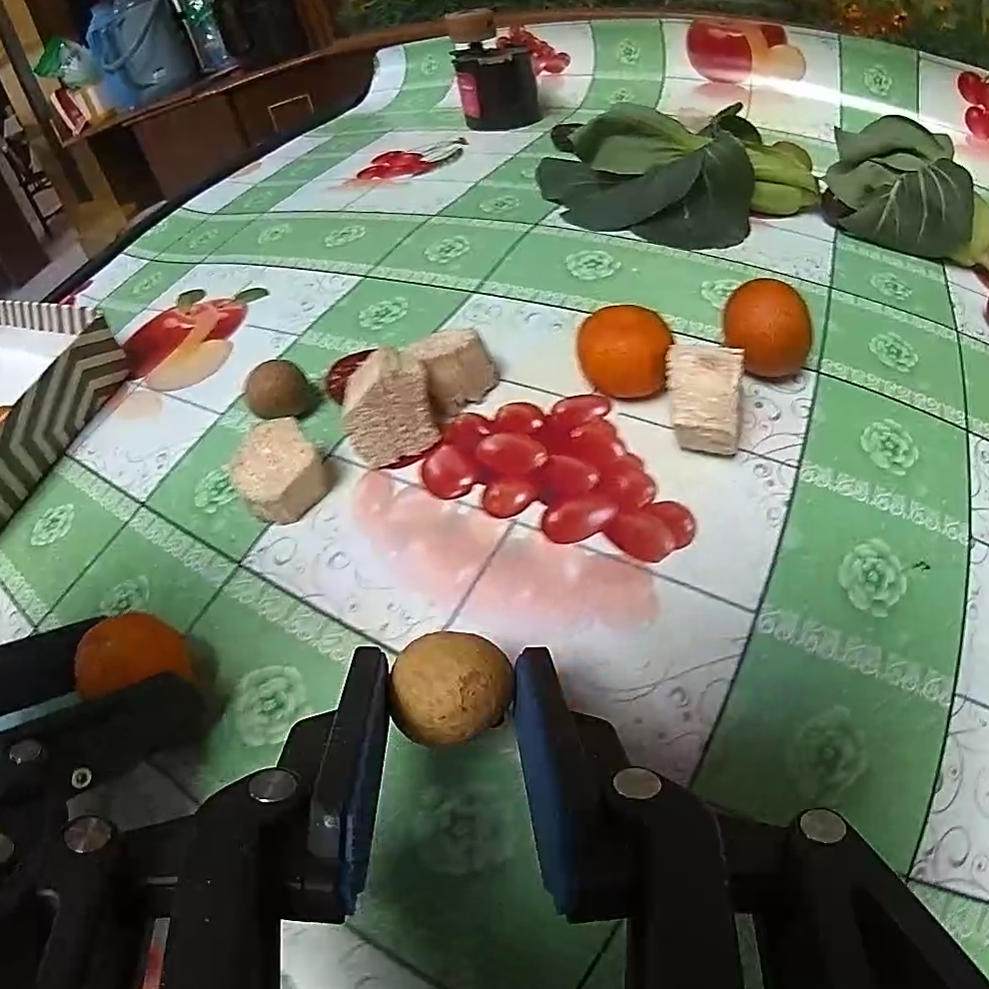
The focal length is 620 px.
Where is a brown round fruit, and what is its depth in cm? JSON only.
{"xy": [448, 678], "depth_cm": 10.9}
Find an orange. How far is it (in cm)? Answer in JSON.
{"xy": [625, 341], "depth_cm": 17.0}
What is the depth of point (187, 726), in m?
0.138
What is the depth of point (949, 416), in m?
0.153
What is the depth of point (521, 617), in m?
0.148
